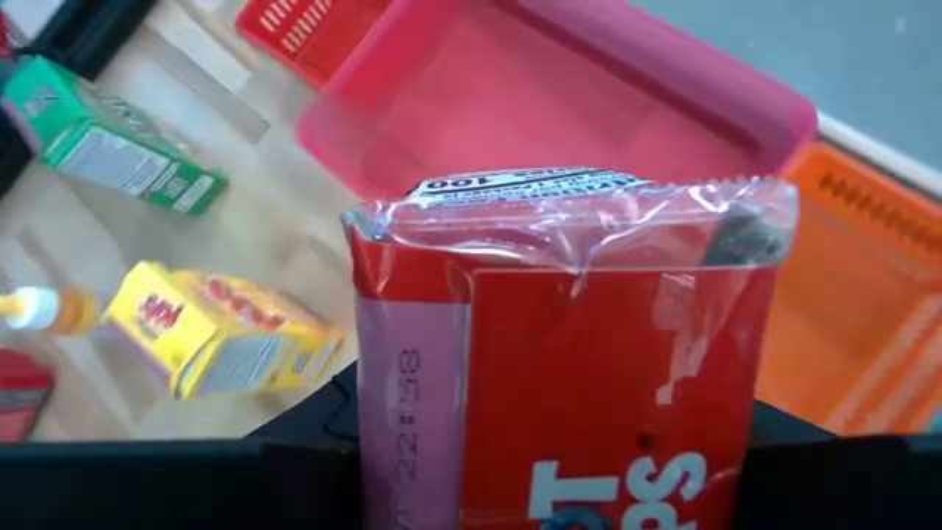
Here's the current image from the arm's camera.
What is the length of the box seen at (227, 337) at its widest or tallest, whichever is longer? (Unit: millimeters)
132
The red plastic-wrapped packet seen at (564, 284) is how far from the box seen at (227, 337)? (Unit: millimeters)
235
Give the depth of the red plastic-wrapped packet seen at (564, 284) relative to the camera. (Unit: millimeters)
46
